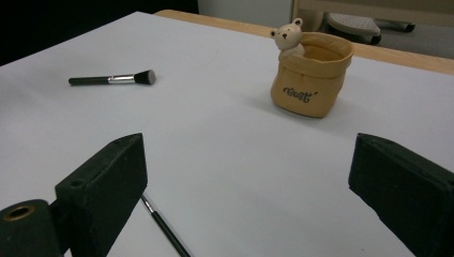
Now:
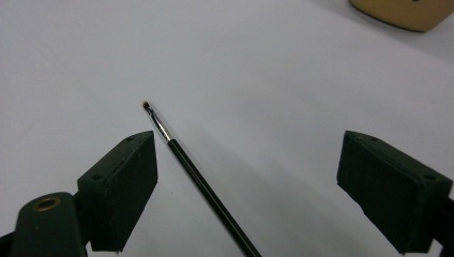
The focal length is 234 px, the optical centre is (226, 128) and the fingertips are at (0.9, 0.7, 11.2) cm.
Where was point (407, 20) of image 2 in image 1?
[310, 111]
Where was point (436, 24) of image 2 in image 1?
[327, 111]
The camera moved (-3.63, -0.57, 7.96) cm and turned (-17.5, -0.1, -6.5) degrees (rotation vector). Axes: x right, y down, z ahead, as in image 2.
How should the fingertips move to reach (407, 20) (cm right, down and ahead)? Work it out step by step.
Match in image 1: (310, 111)
Lens distortion: small
Without the rotation = (310, 111) rotated by (17.5, 0.1, 6.5) degrees = (322, 46)
Disparity in x = 322 − 407 = -85 px
Pixels from centre = 322 − 226 = 96 px
Depth = (focal length × move right − pixels from centre × move ahead) / disparity = (234 × (-3.63) − 96 × 7.96) / (-85) = (-849.42 − 764.16) / (-85) = -1613.58 / (-85) = 19.0 cm
Right of the camera ≈ 14.9 cm
Down from the camera ≈ -8.8 cm
From the fingertips = (right, down, depth) − fingertips = (14.9, -8.8, 19.0) − (0.9, 0.7, 11.2) = (14.0, -9.5, 7.8) cm
Would closing now pinch that exact spot? no
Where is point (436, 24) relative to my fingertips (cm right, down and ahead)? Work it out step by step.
Match in image 1: (327, 111)
Lens distortion: small
Without the rotation = (327, 111) rotated by (17.5, 0.1, 6.5) degrees = (340, 48)
Disparity in x = 340 − 436 = -96 px
Pixels from centre = 340 − 226 = 114 px
Depth = (focal length × move right − pixels from centre × move ahead) / disparity = (234 × (-3.63) − 114 × 7.96) / (-96) = (-849.42 − 907.44) / (-96) = -1756.86 / (-96) = 18.3 cm
Right of the camera ≈ 16.6 cm
Down from the camera ≈ -8.2 cm
From the fingertips = (right, down, depth) − fingertips = (16.6, -8.2, 18.3) − (0.9, 0.7, 11.2) = (15.7, -8.9, 7.1) cm
Would closing now pinch that exact spot? no
